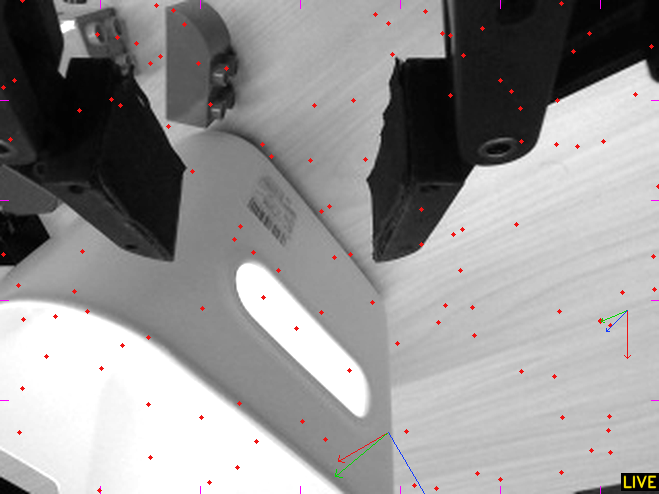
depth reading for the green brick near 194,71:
18.7 cm
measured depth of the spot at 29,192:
23.1 cm
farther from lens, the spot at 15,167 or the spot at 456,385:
the spot at 456,385
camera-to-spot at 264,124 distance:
23.1 cm
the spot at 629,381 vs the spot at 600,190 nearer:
the spot at 600,190
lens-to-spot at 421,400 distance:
34.7 cm
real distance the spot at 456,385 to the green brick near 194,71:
27.5 cm
